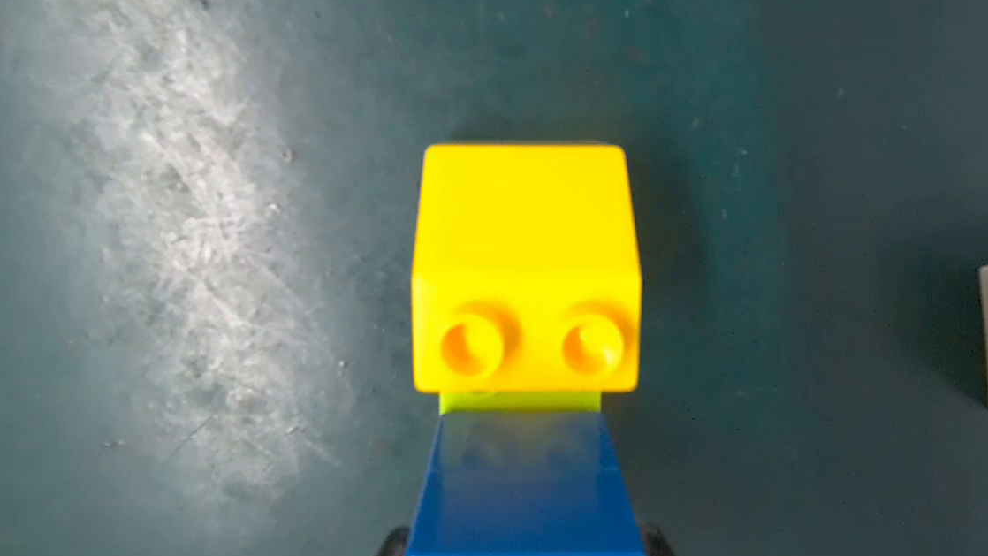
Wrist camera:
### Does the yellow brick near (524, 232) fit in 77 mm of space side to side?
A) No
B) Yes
B) Yes

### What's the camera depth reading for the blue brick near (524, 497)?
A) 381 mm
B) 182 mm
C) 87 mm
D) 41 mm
C) 87 mm

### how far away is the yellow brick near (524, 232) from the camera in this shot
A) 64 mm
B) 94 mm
B) 94 mm

